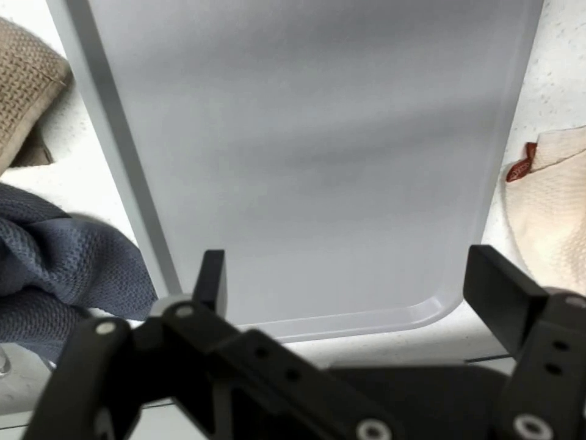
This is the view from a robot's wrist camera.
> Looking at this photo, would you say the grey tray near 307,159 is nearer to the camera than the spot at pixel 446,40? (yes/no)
No
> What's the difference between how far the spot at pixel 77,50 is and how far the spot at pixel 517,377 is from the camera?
7.4 inches
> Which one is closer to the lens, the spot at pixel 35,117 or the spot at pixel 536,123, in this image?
The spot at pixel 35,117
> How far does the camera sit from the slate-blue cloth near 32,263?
13.5 inches
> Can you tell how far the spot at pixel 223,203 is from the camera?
14.7 inches
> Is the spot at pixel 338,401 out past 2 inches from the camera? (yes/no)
Yes
